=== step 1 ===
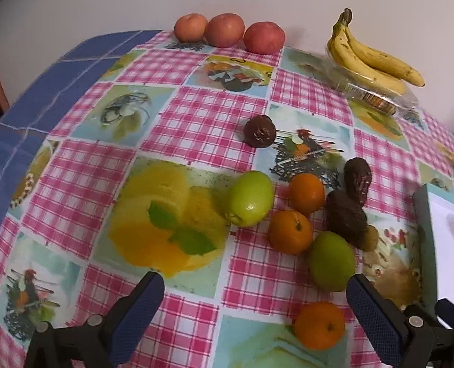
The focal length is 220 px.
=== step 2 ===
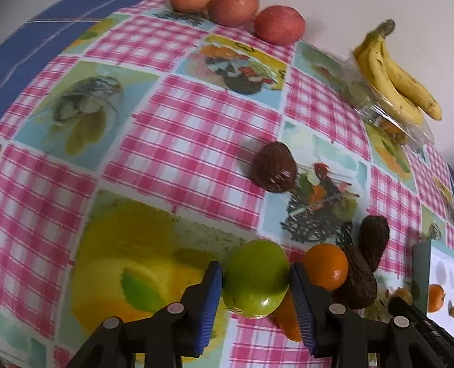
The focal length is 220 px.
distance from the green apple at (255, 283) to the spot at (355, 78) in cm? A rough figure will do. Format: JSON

{"value_cm": 29}

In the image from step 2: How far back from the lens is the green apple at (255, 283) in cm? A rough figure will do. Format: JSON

{"value_cm": 10}

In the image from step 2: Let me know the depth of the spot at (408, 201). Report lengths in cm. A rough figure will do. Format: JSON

{"value_cm": 22}

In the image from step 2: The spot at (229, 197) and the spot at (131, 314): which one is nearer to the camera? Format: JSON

{"value": "spot at (131, 314)"}

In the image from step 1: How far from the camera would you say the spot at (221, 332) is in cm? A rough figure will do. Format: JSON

{"value_cm": 13}

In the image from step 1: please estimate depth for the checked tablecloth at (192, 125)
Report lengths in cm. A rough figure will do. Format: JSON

{"value_cm": 24}

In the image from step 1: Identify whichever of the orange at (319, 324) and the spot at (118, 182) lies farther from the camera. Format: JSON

{"value": "spot at (118, 182)"}

